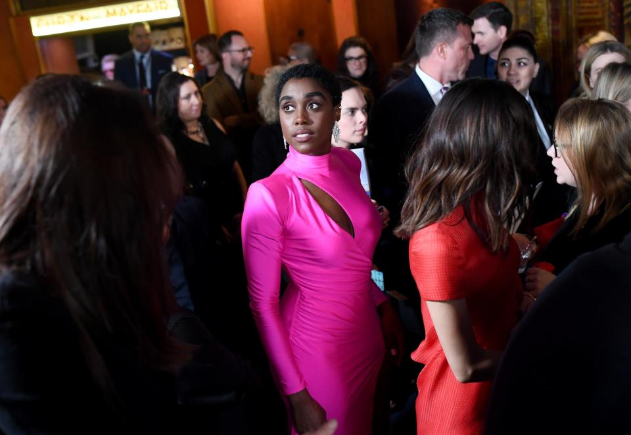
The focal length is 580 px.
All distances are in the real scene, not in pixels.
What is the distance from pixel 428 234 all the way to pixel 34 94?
2.83ft

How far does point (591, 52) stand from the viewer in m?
3.26

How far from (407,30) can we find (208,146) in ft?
14.2

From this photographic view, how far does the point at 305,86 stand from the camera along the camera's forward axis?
5.95ft

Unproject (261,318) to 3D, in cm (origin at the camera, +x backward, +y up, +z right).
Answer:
(-158, -27, -14)

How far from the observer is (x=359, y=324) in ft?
5.81

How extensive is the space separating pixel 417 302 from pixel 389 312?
0.49 meters

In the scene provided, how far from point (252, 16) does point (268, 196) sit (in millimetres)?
6024

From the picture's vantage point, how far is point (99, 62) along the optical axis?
702 centimetres

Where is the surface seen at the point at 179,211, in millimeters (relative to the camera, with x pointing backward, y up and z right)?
(-2098, 20, -490)

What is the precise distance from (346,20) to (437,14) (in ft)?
14.6

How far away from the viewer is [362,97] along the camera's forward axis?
264 centimetres

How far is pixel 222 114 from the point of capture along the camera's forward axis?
15.4 feet

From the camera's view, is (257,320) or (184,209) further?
(184,209)

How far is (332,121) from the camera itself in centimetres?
186

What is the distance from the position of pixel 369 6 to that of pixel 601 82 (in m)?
5.04

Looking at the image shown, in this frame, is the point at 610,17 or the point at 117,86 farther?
the point at 610,17

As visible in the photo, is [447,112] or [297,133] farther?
[297,133]

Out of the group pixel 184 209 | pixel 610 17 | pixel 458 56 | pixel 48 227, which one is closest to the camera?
pixel 48 227

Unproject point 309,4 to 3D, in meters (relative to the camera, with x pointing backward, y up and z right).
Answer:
(-7.31, 2.67, -0.07)

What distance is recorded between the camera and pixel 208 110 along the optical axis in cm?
462

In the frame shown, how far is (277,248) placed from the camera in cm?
159

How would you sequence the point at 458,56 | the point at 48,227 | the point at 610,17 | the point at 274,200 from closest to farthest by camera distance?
the point at 48,227 < the point at 274,200 < the point at 458,56 < the point at 610,17
